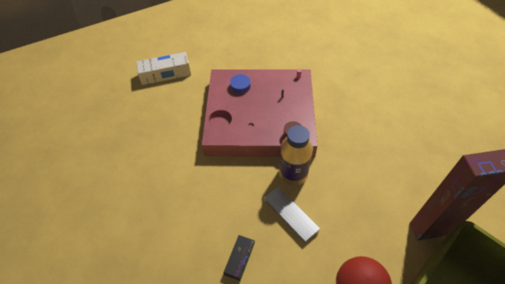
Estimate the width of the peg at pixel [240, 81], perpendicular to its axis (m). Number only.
0.036
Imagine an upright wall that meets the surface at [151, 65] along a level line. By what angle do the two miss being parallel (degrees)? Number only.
89
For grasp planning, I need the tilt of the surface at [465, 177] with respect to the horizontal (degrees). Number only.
90
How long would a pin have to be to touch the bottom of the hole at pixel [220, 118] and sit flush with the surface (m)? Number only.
0.012
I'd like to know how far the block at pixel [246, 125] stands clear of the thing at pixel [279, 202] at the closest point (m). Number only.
0.061
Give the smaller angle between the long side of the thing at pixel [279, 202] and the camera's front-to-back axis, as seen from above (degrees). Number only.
38
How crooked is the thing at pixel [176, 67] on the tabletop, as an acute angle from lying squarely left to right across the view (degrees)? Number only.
15
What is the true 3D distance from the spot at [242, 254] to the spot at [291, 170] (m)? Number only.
0.136
